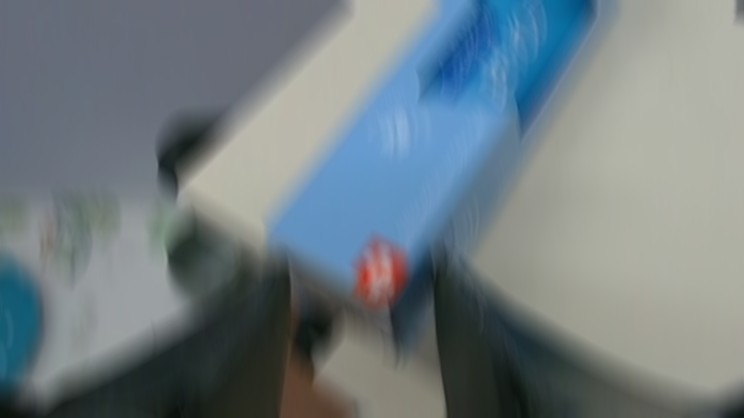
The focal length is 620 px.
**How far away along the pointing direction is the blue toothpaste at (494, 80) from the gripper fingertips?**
5.5 centimeters

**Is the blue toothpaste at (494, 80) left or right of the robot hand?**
Right

